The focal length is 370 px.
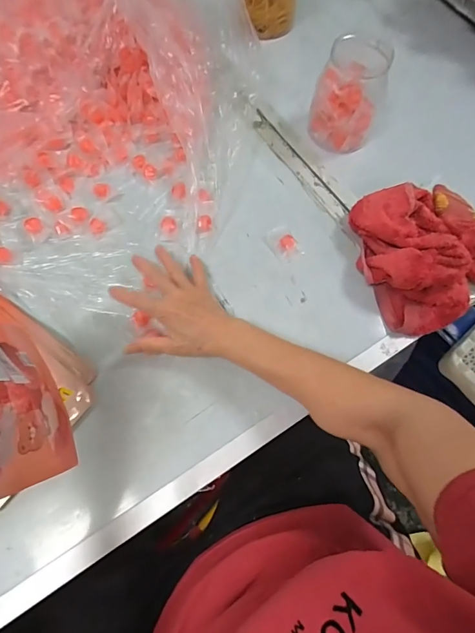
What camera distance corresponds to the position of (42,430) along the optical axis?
32.1 centimetres

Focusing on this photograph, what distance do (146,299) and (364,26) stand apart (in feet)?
2.173

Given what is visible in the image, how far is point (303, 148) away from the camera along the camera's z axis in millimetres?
593

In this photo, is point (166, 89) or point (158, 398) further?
point (166, 89)

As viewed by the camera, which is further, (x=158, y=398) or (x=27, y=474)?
(x=158, y=398)

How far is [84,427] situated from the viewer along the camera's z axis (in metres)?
0.436

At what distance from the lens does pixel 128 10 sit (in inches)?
21.55

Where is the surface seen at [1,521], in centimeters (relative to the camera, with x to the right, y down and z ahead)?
(-24.9, 21.6, 39.4)

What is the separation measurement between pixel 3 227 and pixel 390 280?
53.0 cm

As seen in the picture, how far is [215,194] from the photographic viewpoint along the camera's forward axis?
551 millimetres

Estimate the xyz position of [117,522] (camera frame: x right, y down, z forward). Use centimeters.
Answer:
(-12.9, 22.3, 40.4)

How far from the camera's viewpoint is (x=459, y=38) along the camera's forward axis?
701 mm

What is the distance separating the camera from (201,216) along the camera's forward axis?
1.732 feet

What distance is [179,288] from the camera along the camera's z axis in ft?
1.517

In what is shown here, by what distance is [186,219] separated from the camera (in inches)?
20.78

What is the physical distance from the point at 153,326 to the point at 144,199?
20.7 centimetres

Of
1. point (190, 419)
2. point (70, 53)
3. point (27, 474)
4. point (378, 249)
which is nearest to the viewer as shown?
point (27, 474)

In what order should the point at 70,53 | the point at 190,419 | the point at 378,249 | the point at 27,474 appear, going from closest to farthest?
the point at 27,474, the point at 190,419, the point at 378,249, the point at 70,53

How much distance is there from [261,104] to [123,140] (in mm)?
233

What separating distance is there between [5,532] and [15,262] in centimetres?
32.7

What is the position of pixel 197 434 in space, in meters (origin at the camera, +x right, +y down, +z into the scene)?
(-0.048, 0.140, 0.442)

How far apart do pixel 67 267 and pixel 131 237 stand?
0.317 feet

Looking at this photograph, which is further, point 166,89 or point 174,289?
point 166,89
